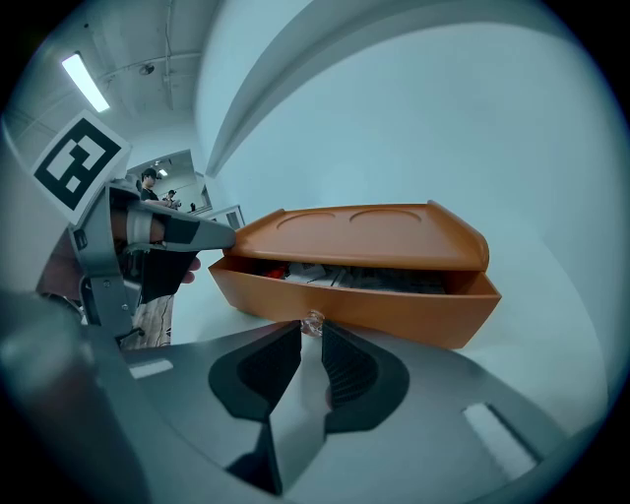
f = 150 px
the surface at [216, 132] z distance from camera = 40.3 in
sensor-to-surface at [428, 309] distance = 3.3 in
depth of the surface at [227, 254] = 5.9 in
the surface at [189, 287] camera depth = 8.4 in
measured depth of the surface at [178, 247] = 3.7 in
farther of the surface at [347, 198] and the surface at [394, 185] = The surface at [347, 198]
